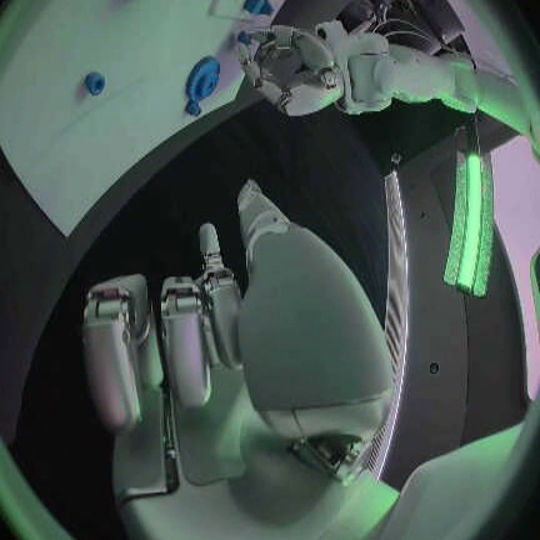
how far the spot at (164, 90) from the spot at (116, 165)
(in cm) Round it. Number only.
10
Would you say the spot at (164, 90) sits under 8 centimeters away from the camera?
No
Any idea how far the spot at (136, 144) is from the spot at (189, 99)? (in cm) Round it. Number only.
10
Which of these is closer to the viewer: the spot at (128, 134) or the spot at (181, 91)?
spot at (128, 134)
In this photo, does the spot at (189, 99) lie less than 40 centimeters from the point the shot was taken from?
Yes
